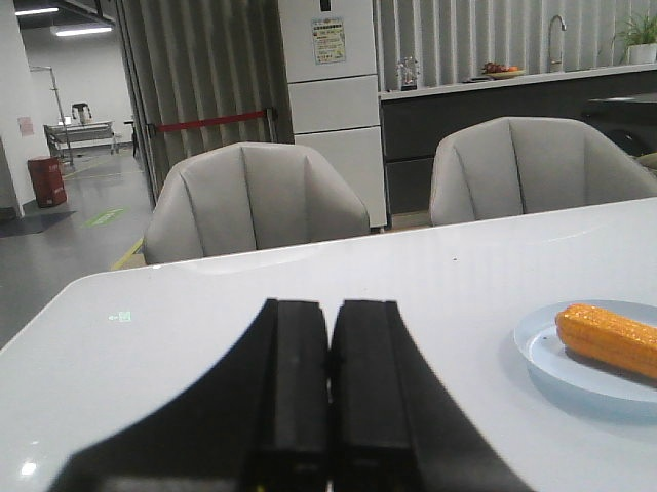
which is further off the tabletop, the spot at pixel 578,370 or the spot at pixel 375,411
The spot at pixel 375,411.
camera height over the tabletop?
27.6 centimeters.
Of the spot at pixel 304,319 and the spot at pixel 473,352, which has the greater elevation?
The spot at pixel 304,319.
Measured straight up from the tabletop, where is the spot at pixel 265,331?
22.9 centimeters.
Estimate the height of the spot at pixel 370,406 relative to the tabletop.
22.6 centimeters.
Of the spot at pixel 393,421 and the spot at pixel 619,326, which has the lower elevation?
The spot at pixel 619,326.
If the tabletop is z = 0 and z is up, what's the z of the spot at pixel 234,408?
23.0 centimeters.
